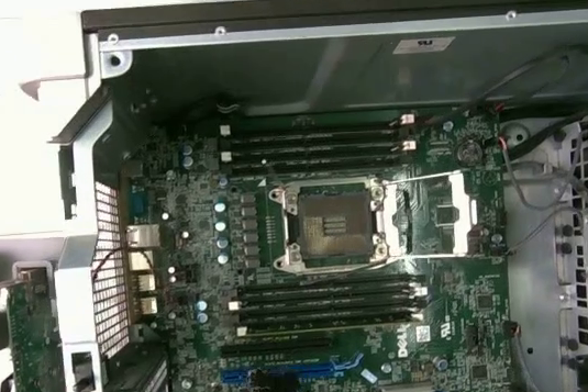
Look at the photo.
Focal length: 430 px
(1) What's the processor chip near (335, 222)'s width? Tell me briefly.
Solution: A gripper closing on the processor chip near (335, 222) needs an opening of about 2.2 inches.
